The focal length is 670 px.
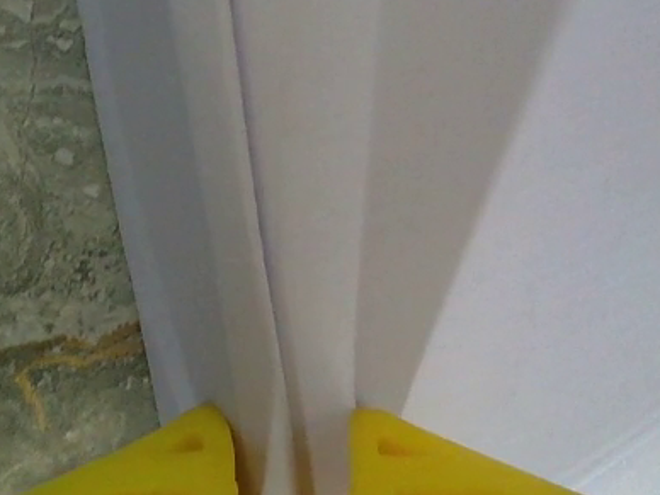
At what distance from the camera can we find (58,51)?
0.095 metres

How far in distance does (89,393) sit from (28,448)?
0.013m

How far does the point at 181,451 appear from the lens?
80 mm

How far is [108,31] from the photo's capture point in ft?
0.303

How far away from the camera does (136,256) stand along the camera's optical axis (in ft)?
0.348

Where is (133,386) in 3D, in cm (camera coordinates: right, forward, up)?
(-3.4, 11.6, -2.4)

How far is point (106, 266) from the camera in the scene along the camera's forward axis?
10.8 centimetres

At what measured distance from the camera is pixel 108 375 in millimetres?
113

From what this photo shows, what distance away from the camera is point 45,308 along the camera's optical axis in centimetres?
10.4

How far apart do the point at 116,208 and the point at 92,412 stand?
36 mm

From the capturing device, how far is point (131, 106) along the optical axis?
0.095 metres

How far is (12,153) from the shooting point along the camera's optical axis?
0.095 m

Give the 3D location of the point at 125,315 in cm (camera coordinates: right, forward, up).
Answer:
(-3.5, 11.2, -1.1)

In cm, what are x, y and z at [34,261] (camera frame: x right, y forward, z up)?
(-4.6, 10.1, -0.2)
